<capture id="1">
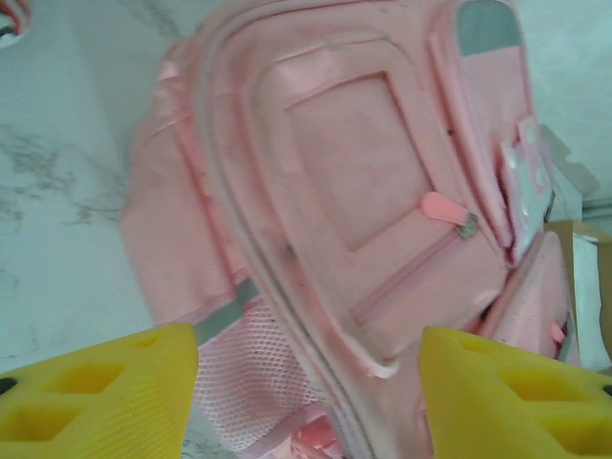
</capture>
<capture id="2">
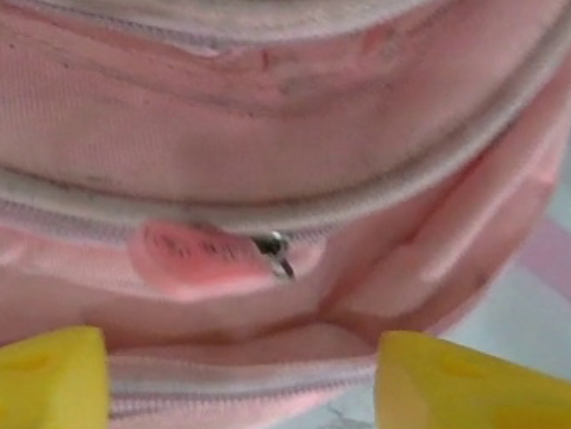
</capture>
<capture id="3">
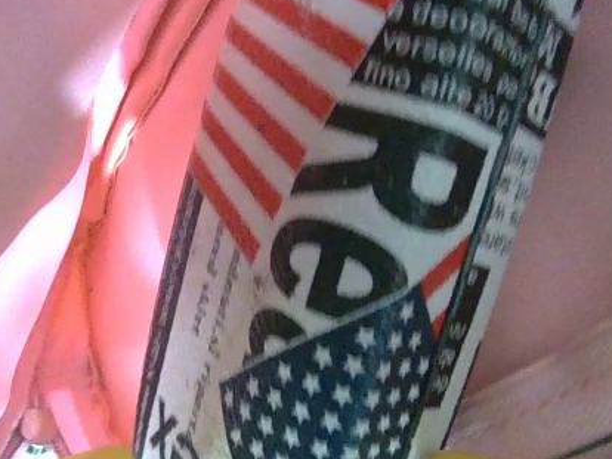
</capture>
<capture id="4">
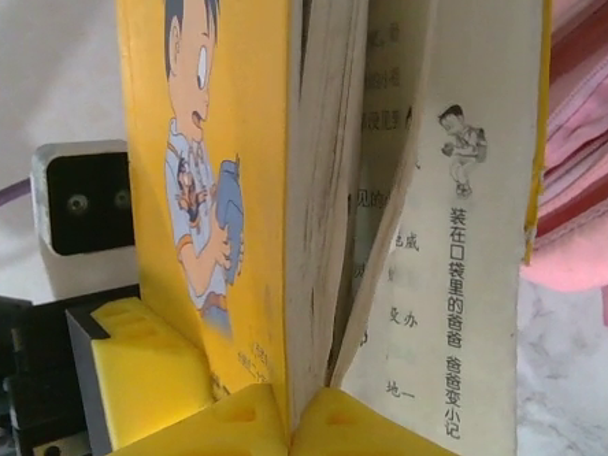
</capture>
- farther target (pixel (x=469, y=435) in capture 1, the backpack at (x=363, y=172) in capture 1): backpack at (x=363, y=172) in capture 1
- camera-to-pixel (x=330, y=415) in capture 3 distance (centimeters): 8
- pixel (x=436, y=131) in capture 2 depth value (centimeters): 12
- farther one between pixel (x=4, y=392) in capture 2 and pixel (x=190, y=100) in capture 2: pixel (x=190, y=100) in capture 2
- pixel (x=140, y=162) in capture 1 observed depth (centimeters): 17
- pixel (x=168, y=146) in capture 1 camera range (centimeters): 16
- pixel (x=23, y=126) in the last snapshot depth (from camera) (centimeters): 71
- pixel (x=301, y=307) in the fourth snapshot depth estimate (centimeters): 8
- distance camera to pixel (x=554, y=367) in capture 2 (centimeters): 30
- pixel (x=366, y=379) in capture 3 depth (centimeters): 8
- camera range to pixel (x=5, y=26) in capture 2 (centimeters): 12
